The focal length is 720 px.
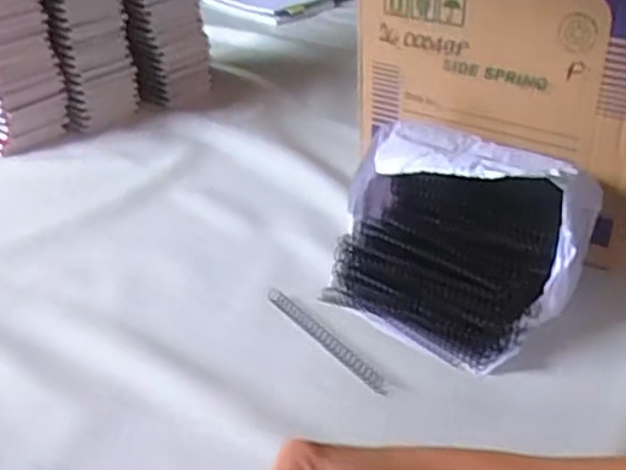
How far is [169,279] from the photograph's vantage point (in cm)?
68.3

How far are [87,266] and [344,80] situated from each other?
0.484 m

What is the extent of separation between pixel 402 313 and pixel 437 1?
26.8cm

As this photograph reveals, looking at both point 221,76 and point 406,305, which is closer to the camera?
point 406,305

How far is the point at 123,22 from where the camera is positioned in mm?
913

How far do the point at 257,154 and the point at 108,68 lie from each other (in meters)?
0.222

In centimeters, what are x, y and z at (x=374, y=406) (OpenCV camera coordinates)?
(4.5, 12.5, 52.4)

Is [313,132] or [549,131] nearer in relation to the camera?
[549,131]

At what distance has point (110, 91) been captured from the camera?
3.045 ft

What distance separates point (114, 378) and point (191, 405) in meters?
0.069

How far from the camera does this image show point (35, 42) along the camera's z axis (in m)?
0.853

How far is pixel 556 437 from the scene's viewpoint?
0.492 m

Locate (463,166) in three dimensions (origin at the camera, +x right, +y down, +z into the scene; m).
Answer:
(0.116, -0.053, 0.550)

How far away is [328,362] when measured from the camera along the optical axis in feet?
1.826

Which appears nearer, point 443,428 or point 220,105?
point 443,428

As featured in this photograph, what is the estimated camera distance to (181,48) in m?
0.969

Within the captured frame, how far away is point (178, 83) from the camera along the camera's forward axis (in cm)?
98.3

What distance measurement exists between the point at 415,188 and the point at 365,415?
21.8 cm

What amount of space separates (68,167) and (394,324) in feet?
1.490

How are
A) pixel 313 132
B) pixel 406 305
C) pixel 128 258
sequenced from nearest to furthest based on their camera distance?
pixel 406 305 < pixel 128 258 < pixel 313 132

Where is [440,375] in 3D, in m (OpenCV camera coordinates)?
(0.098, 0.108, 0.547)

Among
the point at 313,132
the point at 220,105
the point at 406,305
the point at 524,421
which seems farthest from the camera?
the point at 220,105

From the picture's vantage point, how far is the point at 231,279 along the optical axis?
0.675m
